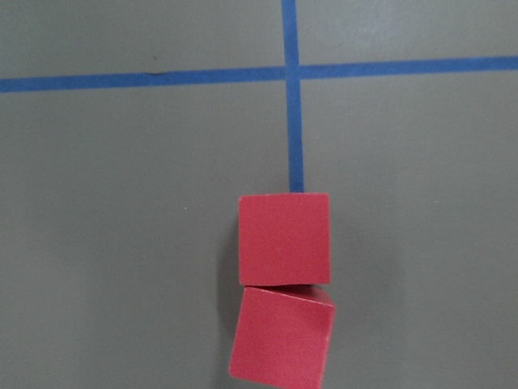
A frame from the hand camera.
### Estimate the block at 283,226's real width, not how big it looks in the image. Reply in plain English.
The real width of the block at 283,226 is roughly 0.049 m.

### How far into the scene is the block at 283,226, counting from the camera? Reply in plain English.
The block at 283,226 has a depth from the camera of 0.204 m.

